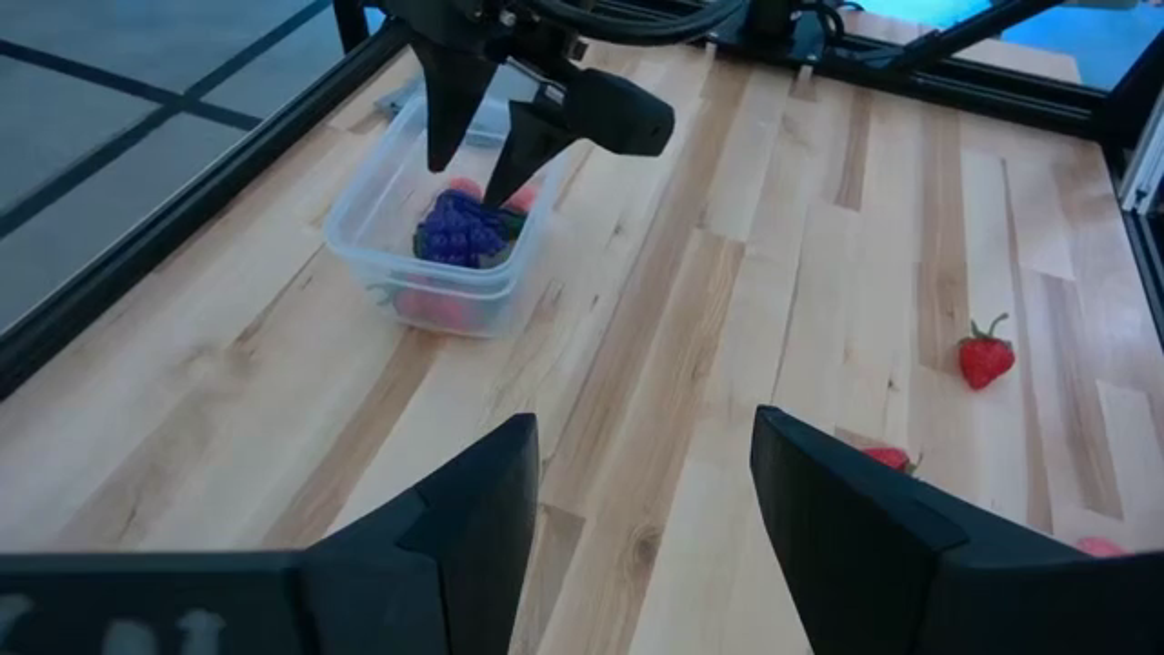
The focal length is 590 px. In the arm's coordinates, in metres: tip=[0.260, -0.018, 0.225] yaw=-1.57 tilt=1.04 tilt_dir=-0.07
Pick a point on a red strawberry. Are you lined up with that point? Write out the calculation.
Red strawberry: at (984, 352)
Going straight down, the gripper lands: below the picture
Offset right in the picture ≈ 0.284 m
Offset up in the picture ≈ 0.189 m
Picture right, in the arm's axes = (cos(yaw), sin(yaw)) = (cos(-1.57), sin(-1.57)) = (0.001, -1.000)
Picture up, in the arm's axes = (-sin(yaw), cos(yaw)) = (1.000, 0.001)
Move = offset right * picture right + offset up * picture up = 0.284 * (0.001, -1.000) + 0.189 * (1.000, 0.001) = (0.189, -0.284) m
Target = tip + move = (0.260, -0.018) + (0.189, -0.284) = (0.449, -0.302) m
Distance to move = sqrt(0.189^2 + (-0.284)^2) = 0.341 m
Lined up (within 0.02 m)? 0.341 >= 0.02, so no
